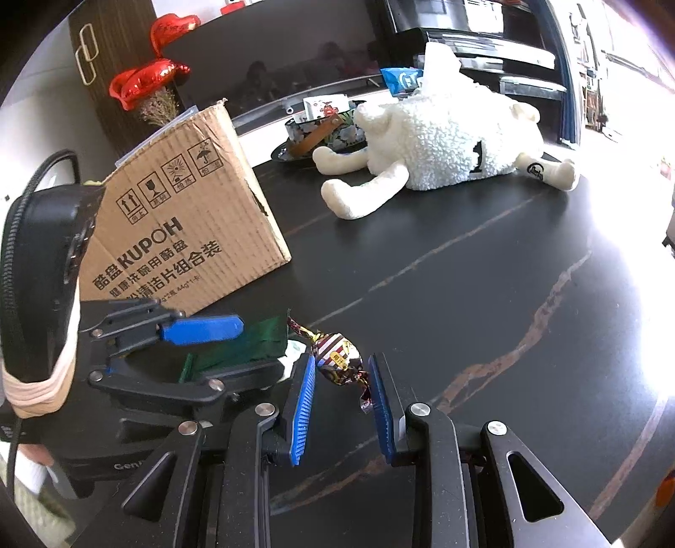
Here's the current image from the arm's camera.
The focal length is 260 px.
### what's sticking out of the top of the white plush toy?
a white tissue

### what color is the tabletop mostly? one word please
black

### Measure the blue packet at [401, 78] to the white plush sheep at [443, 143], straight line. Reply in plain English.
That's roughly 274 mm.

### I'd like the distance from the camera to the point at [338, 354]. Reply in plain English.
The camera is 121 mm from the point at [338, 354].

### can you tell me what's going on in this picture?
a black gripper with blue pads is around a shiny wrapped candy on a dark veined surface, with other household items in the background.

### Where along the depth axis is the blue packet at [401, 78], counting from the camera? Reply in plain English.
Approximately 345 mm.

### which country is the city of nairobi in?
nairobi is in kenya.

